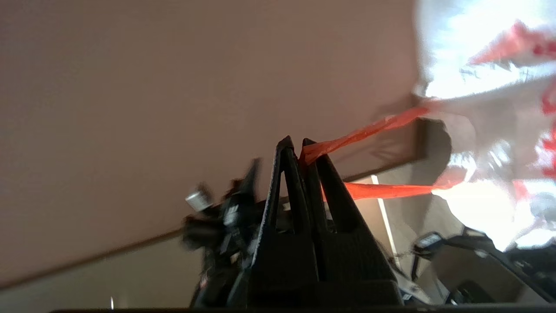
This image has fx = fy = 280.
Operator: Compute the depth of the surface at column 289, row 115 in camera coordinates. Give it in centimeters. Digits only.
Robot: 73.0
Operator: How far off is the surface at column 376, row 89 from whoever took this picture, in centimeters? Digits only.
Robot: 76.2
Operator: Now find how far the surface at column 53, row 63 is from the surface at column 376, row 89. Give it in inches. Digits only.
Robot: 29.5
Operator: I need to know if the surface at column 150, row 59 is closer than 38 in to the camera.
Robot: Yes
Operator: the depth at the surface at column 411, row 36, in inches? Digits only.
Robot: 28.5
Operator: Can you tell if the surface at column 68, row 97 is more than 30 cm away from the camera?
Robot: Yes
